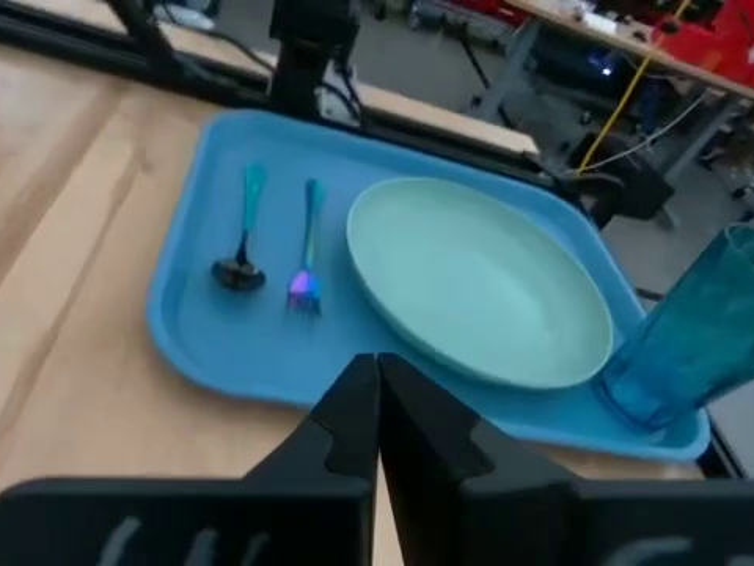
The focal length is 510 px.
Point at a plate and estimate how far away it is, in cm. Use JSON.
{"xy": [481, 290], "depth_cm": 46.3}
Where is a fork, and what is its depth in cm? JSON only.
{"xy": [302, 290], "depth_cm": 38.6}
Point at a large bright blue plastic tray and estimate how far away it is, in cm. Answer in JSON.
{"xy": [261, 352], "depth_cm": 34.1}
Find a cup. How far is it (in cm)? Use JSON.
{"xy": [735, 321], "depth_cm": 32.5}
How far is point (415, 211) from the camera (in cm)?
49.7
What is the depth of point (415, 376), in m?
0.09
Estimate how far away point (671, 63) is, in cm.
210.1
